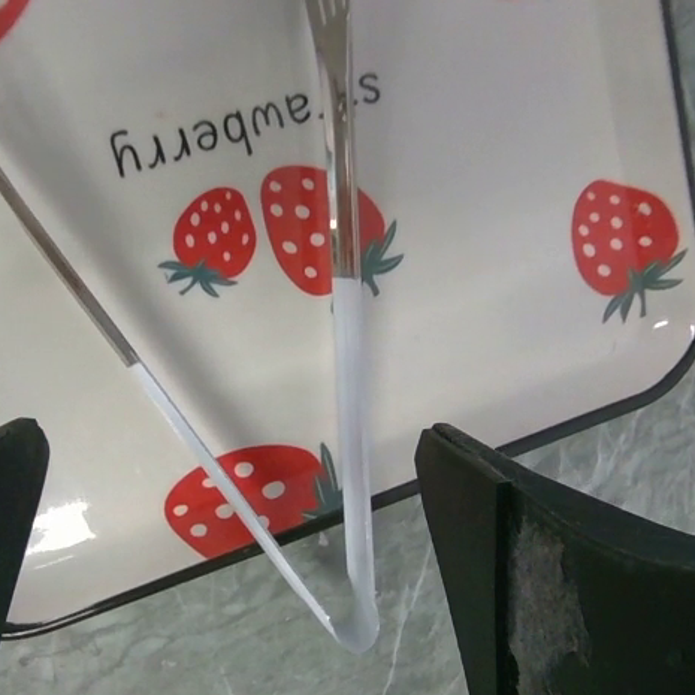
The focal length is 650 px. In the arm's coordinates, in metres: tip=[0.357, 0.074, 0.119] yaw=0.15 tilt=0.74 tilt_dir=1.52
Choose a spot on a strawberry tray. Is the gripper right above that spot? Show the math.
Strawberry tray: at (148, 123)
Spot straight below the gripper: (190, 359)
Error right in the image ≈ -0.015 m
Error up in the image ≈ 0.090 m
Image right, in the arm's axes = (cos(yaw), sin(yaw)) = (cos(0.15), sin(0.15)) = (0.989, 0.149)
Image up, in the arm's axes = (-sin(yaw), cos(yaw)) = (-0.149, 0.989)
Move = error right × image right + error up × image up = -0.015 × (0.989, 0.149) + 0.090 × (-0.149, 0.989) = (-0.028, 0.087) m
Goal = tip + move = (0.357, 0.074) + (-0.028, 0.087) = (0.329, 0.161) m
Length of the move = √((-0.028)² + 0.087²) = 0.091 m
Lined up (within 0.02 m)? 0.091 ≥ 0.02, so no
